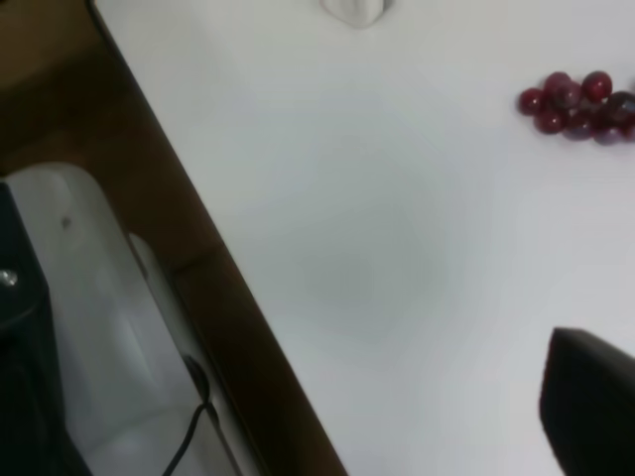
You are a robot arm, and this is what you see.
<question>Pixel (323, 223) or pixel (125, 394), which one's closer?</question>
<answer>pixel (323, 223)</answer>
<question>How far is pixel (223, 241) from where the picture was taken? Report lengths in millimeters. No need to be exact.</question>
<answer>approximately 379 millimetres</answer>
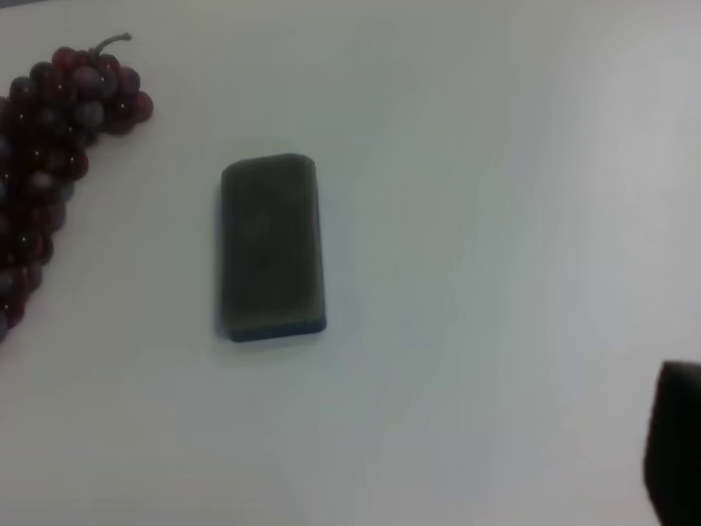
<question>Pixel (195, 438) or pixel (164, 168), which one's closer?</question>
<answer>pixel (195, 438)</answer>
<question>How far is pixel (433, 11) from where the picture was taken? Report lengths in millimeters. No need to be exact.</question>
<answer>approximately 540 millimetres</answer>
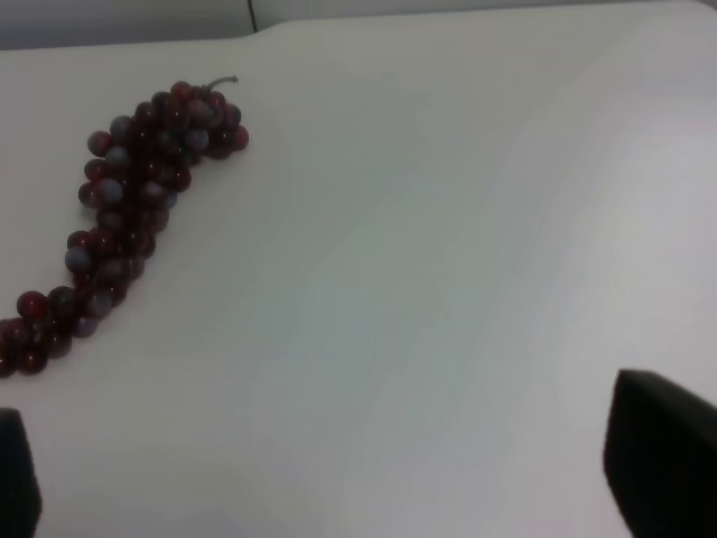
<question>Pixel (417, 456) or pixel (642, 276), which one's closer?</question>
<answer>pixel (417, 456)</answer>
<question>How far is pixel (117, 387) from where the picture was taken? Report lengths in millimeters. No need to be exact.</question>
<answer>approximately 408 millimetres</answer>
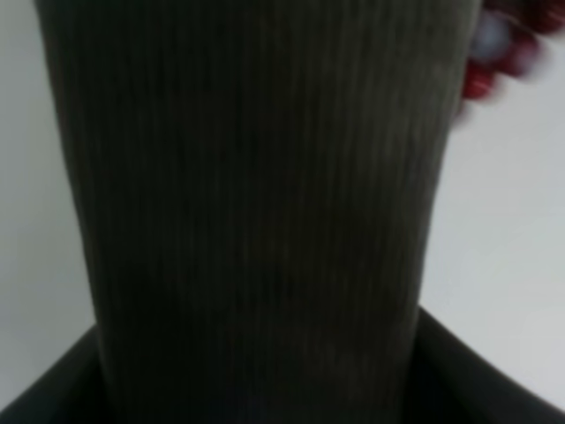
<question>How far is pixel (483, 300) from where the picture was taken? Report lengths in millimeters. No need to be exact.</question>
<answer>approximately 266 millimetres</answer>
